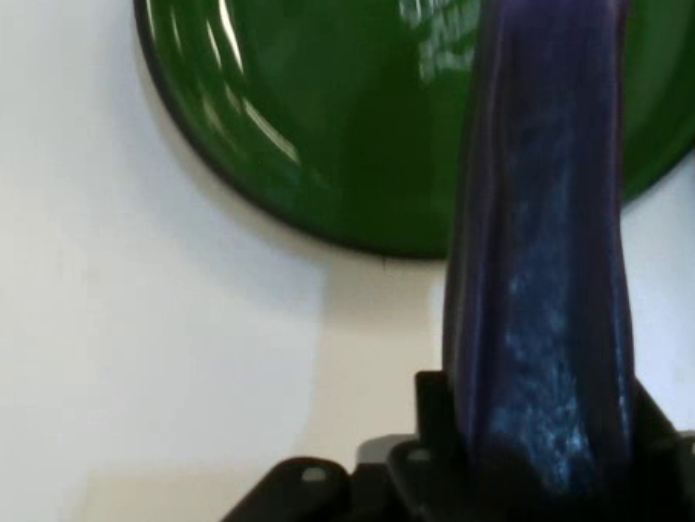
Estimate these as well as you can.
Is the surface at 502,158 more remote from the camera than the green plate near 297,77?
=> no
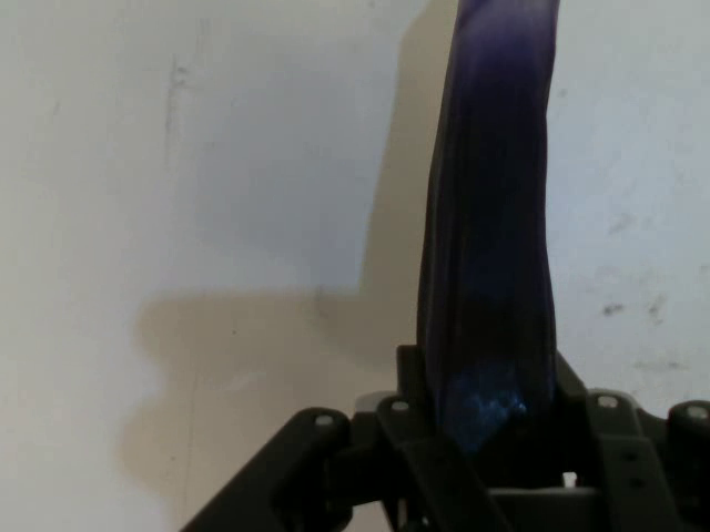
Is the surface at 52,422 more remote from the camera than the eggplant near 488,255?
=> yes
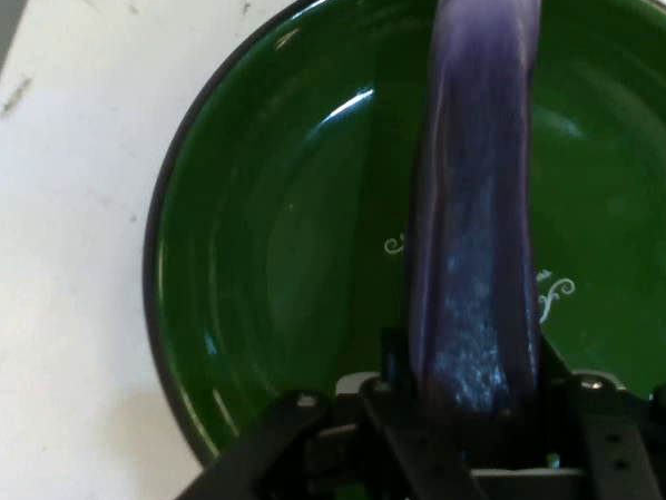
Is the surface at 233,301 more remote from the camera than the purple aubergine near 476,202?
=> yes
